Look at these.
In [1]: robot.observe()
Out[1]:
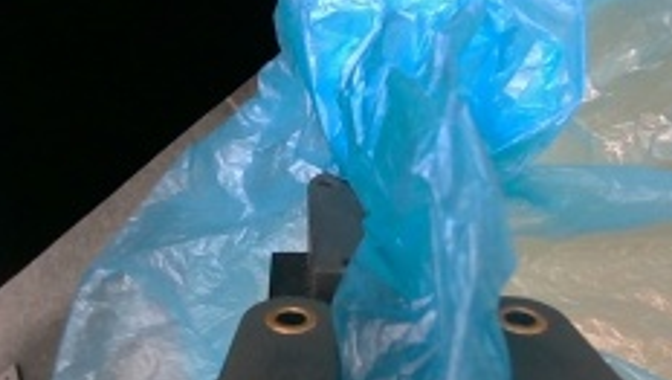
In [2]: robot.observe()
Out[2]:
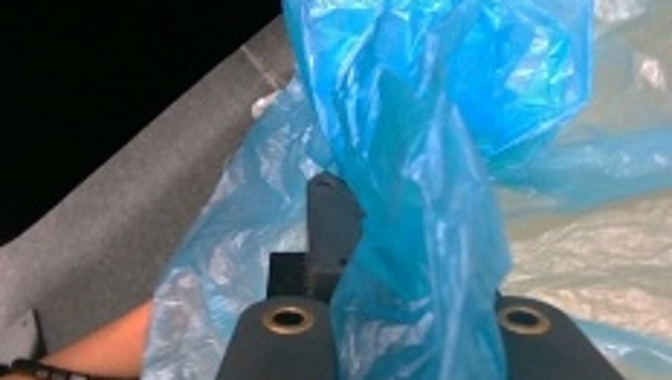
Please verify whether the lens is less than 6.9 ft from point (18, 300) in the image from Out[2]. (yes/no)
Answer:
yes
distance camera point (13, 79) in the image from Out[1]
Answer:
About 3.8 ft from the camera.
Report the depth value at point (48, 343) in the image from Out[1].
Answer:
Close to 4.6 ft.
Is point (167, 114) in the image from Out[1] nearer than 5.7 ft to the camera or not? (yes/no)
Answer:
yes
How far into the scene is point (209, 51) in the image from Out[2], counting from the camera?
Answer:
Roughly 4.5 ft from the viewpoint.
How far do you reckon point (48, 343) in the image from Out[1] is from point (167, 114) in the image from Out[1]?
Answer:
Roughly 1.9 ft.
